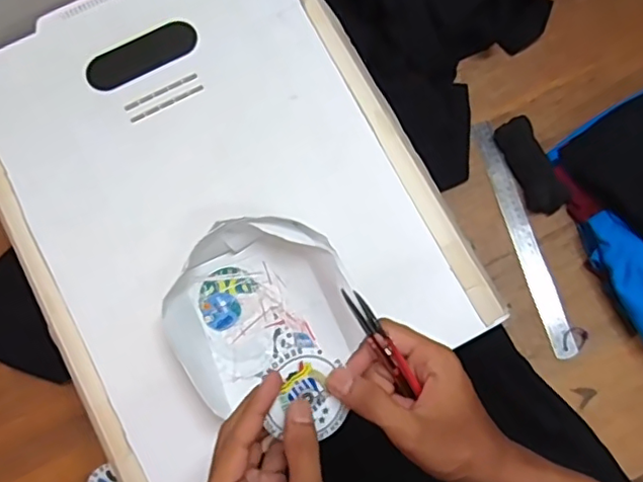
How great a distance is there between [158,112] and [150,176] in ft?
0.223

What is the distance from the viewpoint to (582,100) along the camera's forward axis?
2.576 ft

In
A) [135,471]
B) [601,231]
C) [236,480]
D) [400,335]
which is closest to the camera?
[236,480]

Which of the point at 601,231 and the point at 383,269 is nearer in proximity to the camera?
the point at 383,269

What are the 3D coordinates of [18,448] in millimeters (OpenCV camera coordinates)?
(-357, 245, 677)

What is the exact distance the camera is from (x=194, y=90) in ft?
2.068

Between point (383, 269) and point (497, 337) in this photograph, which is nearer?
point (383, 269)

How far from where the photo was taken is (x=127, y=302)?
0.571m

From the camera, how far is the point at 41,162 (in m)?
0.608

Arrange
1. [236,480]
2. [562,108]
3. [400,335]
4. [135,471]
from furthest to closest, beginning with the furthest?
[562,108], [135,471], [400,335], [236,480]

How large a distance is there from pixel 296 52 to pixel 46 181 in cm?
28.7

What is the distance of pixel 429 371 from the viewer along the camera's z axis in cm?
37.0

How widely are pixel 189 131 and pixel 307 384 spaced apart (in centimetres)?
34.5

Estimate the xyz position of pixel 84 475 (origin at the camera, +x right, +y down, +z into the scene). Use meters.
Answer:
(-0.283, 0.281, 0.681)

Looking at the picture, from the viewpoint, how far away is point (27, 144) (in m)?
0.613

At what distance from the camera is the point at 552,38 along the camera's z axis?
841 millimetres

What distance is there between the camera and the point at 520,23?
815 millimetres

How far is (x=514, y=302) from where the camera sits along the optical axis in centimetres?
72.3

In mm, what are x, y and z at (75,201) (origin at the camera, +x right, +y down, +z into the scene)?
(-247, -39, 601)

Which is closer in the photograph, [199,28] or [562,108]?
[199,28]

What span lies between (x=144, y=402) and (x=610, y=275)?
0.553m

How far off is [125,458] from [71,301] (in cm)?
16.0

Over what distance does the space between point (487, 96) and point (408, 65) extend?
0.122 m
